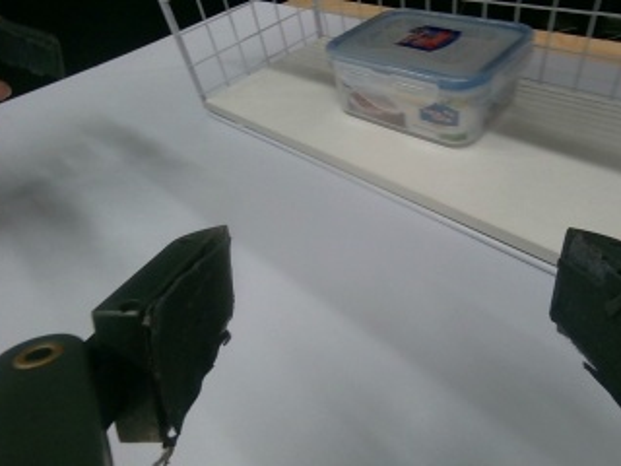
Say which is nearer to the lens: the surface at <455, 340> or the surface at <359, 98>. The surface at <455, 340>.
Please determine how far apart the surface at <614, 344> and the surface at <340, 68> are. Roughly 0.261m.
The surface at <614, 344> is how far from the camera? Roughly 0.070m.
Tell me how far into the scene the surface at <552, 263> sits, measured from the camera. Roughly 0.201m.
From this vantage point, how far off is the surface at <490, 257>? Roughly 0.220m.
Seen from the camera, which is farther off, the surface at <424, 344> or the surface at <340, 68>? The surface at <340, 68>.
